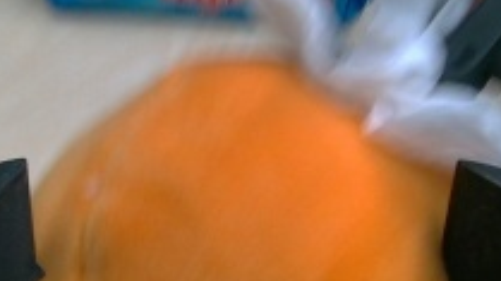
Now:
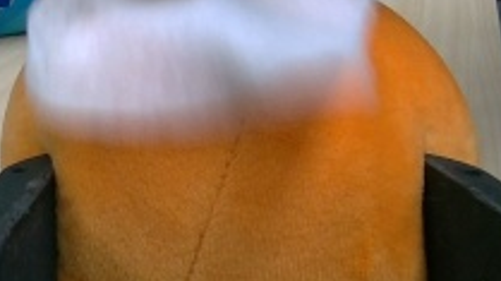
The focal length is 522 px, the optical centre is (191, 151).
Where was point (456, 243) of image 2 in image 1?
on the gripper
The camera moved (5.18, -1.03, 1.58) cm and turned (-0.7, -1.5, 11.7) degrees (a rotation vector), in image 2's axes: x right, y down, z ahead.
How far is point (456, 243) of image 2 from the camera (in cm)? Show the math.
Match in image 1: it moves with the camera, so can't triangulate
Estimated depth ~ 8.2 cm
